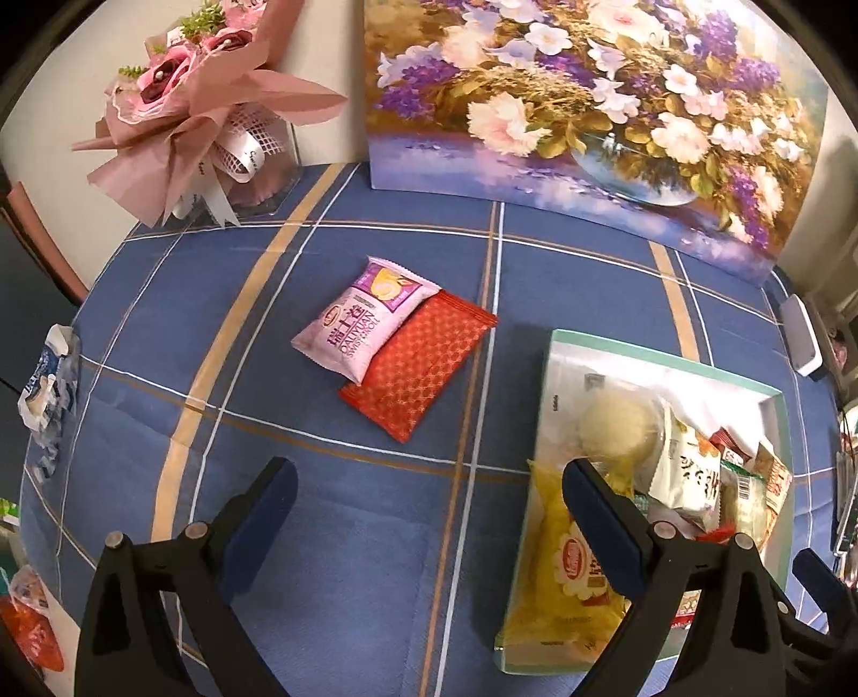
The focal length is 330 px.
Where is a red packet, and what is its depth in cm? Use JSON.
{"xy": [421, 356], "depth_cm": 23.7}
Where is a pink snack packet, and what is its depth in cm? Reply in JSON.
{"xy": [355, 325], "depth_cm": 22.2}
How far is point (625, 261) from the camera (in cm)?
29.8
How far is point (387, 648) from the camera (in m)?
0.151
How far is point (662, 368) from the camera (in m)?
0.222
